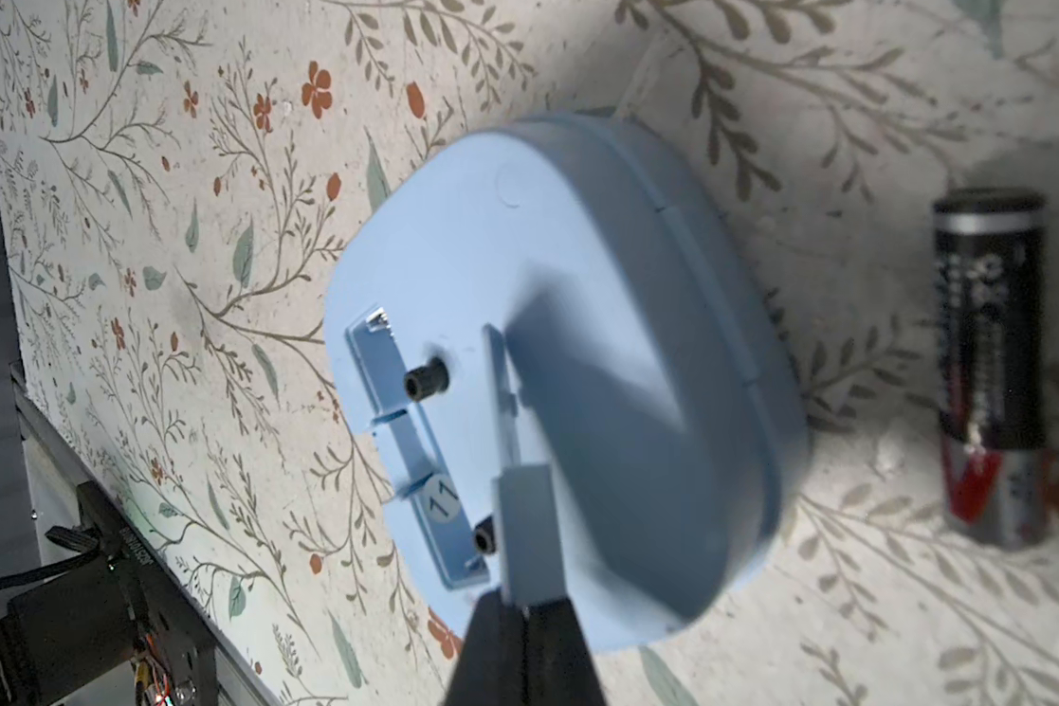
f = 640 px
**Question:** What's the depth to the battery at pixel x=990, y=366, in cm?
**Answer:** Roughly 9 cm

